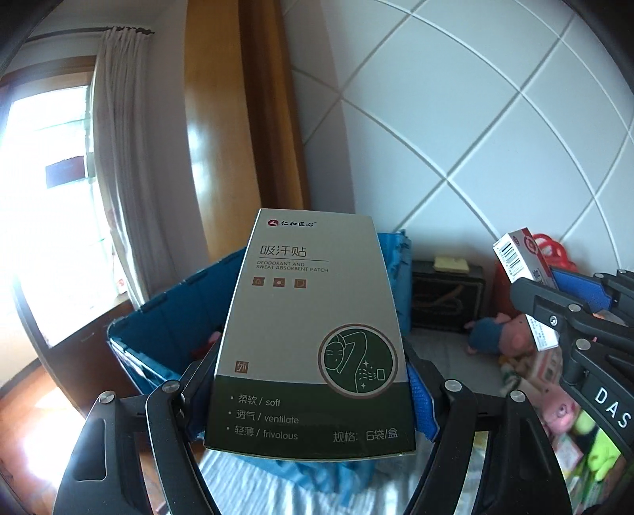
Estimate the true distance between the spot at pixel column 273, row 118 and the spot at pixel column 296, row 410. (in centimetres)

78.5 centimetres.

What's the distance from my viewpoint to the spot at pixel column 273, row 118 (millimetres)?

649 millimetres.

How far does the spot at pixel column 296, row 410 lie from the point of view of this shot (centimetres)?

7.6 centimetres.

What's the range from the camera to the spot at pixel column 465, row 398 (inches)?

2.4 inches.

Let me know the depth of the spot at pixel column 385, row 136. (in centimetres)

64.3 centimetres.

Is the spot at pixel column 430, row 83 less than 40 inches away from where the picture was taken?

Yep.

